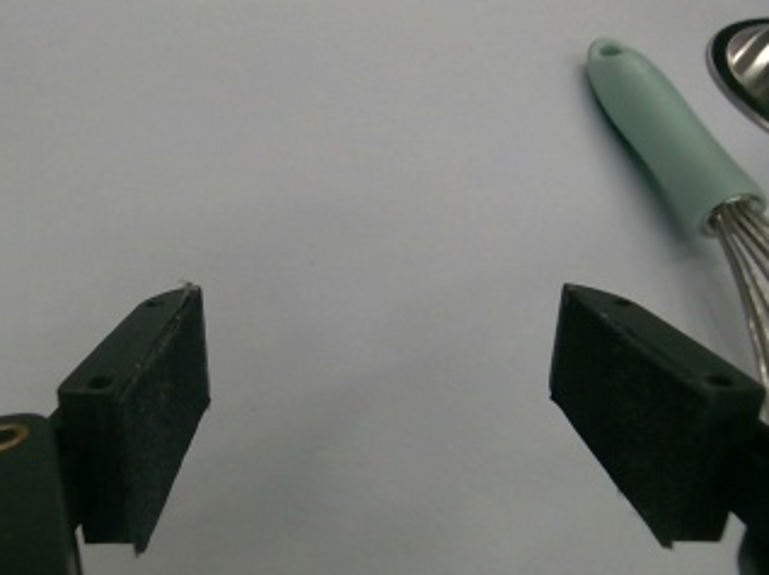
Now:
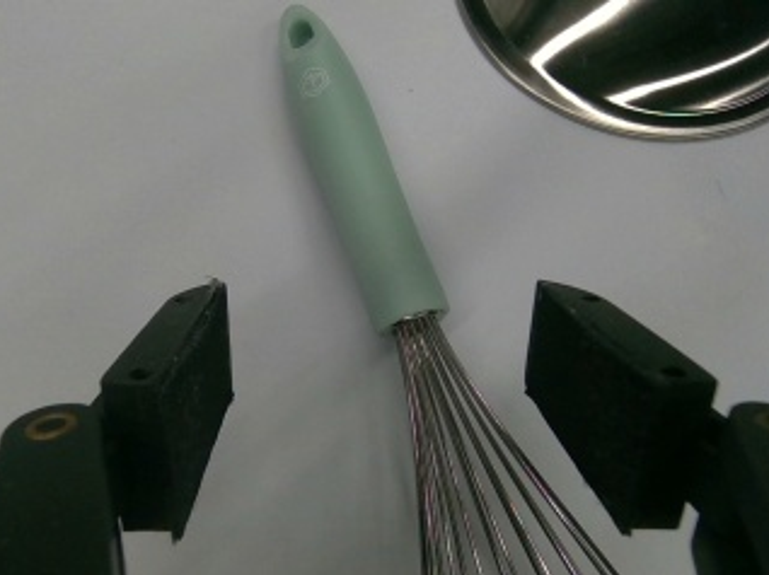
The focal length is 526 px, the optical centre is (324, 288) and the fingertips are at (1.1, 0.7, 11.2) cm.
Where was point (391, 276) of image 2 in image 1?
[706, 171]
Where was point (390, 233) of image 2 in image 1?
[700, 144]
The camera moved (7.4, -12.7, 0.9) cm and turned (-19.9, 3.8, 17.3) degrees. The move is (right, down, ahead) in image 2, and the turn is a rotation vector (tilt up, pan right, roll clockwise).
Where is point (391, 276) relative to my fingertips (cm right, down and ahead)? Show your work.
Match in image 1: (706, 171)
Lens distortion: small
With the camera's turn undone = (706, 171) rotated by (19.9, -3.8, -17.3) degrees = (635, -161)
Disparity in y = -161 − 276 = -437 px
Pixels from centre = -161 − 288 = -449 px
Depth = (focal length × move down − pixels from centre × move ahead) / disparity = (526 × (-12.7) − (-449) × 0.9) / (-437) = (-6680.2 − (-404.1)) / (-437) = -6276.1 / (-437) = 14.4 cm
Right of the camera = (x − centre x) × depth / focal length = (391 − 324) × 14.4 / 526 = 1.8 cm
Down from the camera = (y − centre y) × depth / focal length = (276 − 288) × 14.4 / 526 = -0.3 cm
From the fingertips = (right, down, depth) − fingertips = (1.8, -0.3, 14.4) − (1.1, 0.7, 11.2) = (0.7, -1.0, 3.2) cm
If I closed now, would that point be between the fingertips? no
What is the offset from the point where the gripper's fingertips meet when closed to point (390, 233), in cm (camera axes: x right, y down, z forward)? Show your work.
Match in image 1: (700, 144)
Lens distortion: small
With the camera's turn undone = (700, 144) rotated by (19.9, -3.8, -17.3) degrees = (626, -197)
Disparity in y = -197 − 233 = -430 px
Pixels from centre = -197 − 288 = -485 px
Depth = (focal length × move down − pixels from centre × move ahead) / disparity = (526 × (-12.7) − (-485) × 0.9) / (-430) = (-6680.2 − (-436.5)) / (-430) = -6243.7 / (-430) = 14.5 cm
Right of the camera = (x − centre x) × depth / focal length = (390 − 324) × 14.5 / 526 = 1.8 cm
Down from the camera = (y − centre y) × depth / focal length = (233 − 288) × 14.5 / 526 = -1.5 cm
From the fingertips = (right, down, depth) − fingertips = (1.8, -1.5, 14.5) − (1.1, 0.7, 11.2) = (0.7, -2.2, 3.3) cm
If I closed now, would that point be between the fingertips? no
